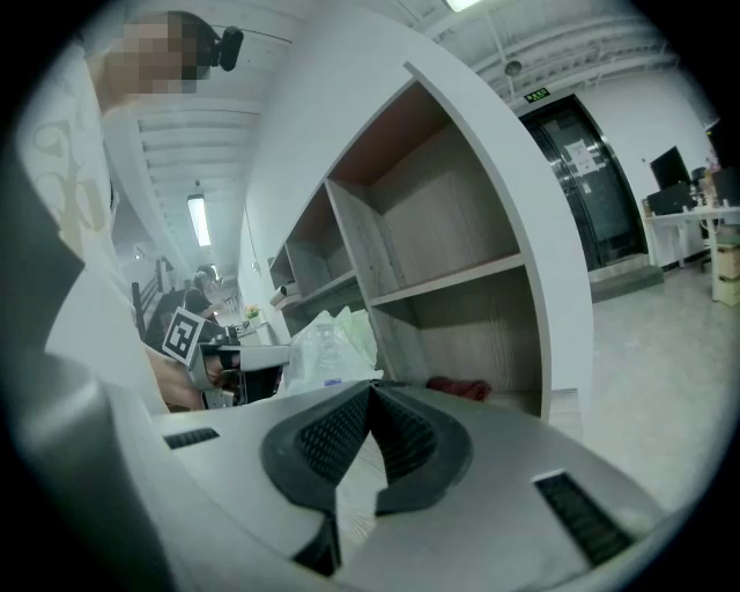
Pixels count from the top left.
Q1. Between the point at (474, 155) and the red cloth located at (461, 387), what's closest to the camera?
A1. The nearer one is the point at (474, 155).

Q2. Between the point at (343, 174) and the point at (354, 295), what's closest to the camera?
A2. The nearer one is the point at (343, 174).

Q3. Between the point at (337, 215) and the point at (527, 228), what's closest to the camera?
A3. The nearer one is the point at (527, 228).

